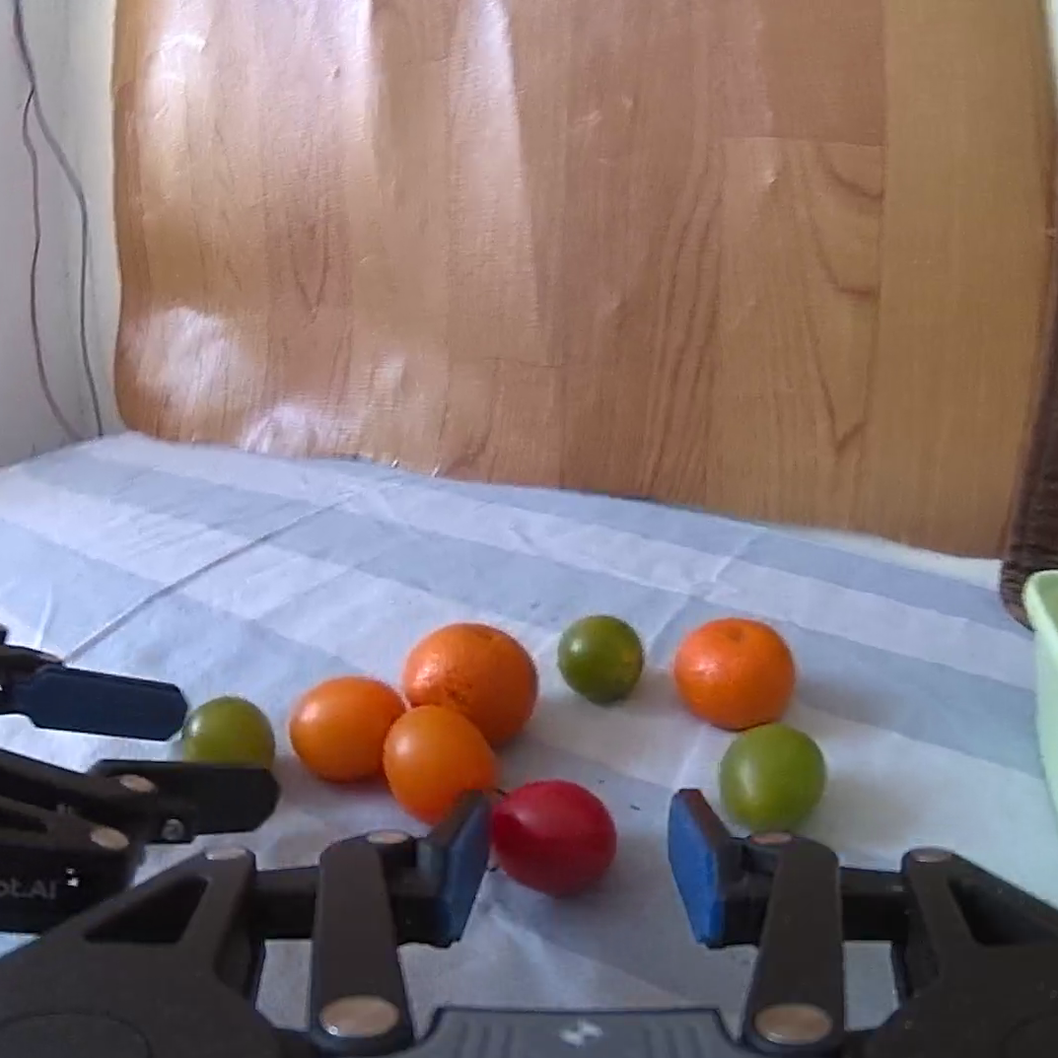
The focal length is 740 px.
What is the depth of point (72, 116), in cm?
48.7
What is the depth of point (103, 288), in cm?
58.3
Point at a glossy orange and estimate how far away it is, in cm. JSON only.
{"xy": [732, 670], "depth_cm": 21.9}
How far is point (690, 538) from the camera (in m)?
0.387
